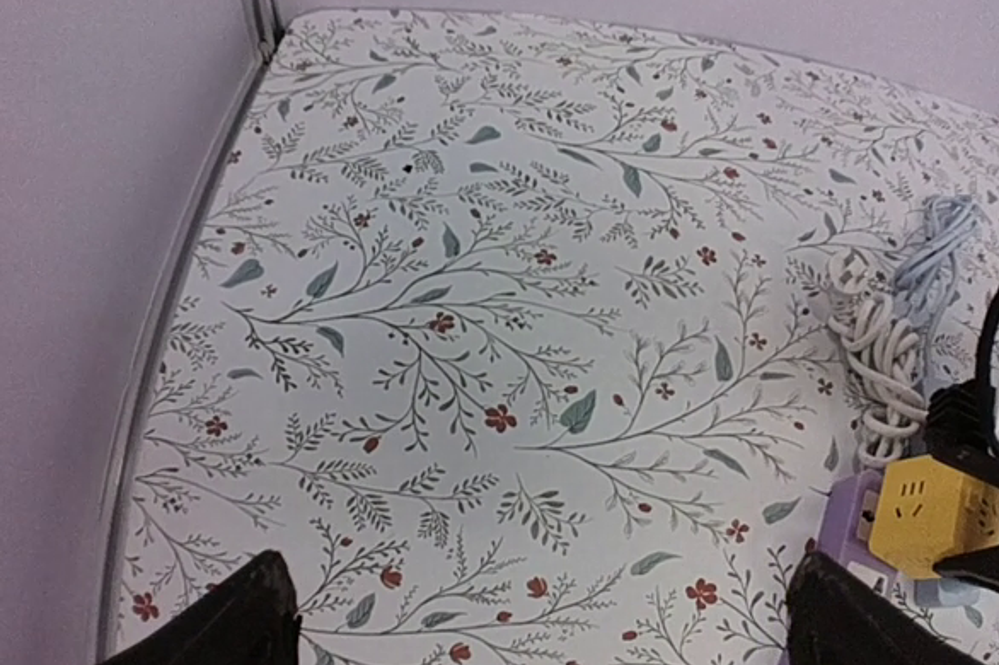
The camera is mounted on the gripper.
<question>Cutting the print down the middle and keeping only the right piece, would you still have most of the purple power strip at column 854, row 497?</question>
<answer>Yes</answer>
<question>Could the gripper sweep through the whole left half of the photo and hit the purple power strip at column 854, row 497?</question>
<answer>No</answer>
